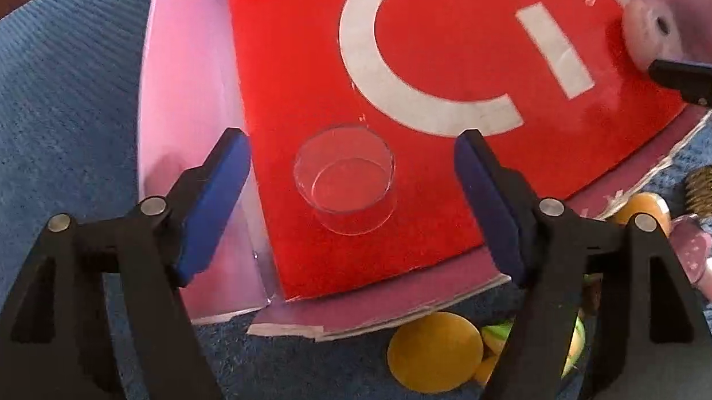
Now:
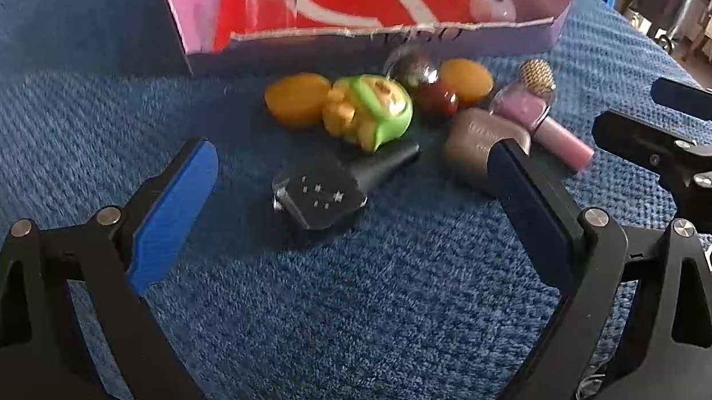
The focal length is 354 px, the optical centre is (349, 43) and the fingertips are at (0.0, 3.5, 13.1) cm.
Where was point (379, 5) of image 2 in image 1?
[500, 57]
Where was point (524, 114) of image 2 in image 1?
[691, 272]
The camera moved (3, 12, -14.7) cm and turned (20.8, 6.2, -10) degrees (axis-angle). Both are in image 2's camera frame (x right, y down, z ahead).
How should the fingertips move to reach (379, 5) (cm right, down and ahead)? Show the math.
Same point in image 1: (500, 57)
Lens distortion: small
Corrected for the turn = (500, 57) rotated by (-20.8, -6.2, 10) degrees = (452, 215)
Parallax in y = 215 - 5 = 210 px
Pixels from centre = 215 - 43 = 172 px
Depth = (focal length × move down - pixels from centre × move ahead) / parallax = (354 × 12 - 172 × (-14.7)) / 210 = (4248 - (-2528.4)) / 210 = 6776.4 / 210 = 32.3 cm
Right of the camera = (x - centre x) × depth / focal length = (379 - 349) × 32.3 / 354 = 2.7 cm
Down from the camera = (y - centre y) × depth / focal length = (5 - 43) × 32.3 / 354 = -3.5 cm
Offset = (right, down, depth) - fingertips = (2.7, -3.5, 32.3) - (0.0, 3.5, 13.1) = (2.7, -7.0, 19.2) cm
Between the fingers? no
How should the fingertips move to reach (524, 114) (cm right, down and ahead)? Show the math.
Same point in image 1: (691, 272)
Lens distortion: too large to triangulate
Depth ≈ 19.4 cm
Right of the camera ≈ 10.6 cm
Down from the camera ≈ 4.3 cm
Offset = (right, down, depth) - fingertips = (10.6, 4.3, 19.4) - (0.0, 3.5, 13.1) = (10.6, 0.8, 6.3) cm
Between the fingers? no
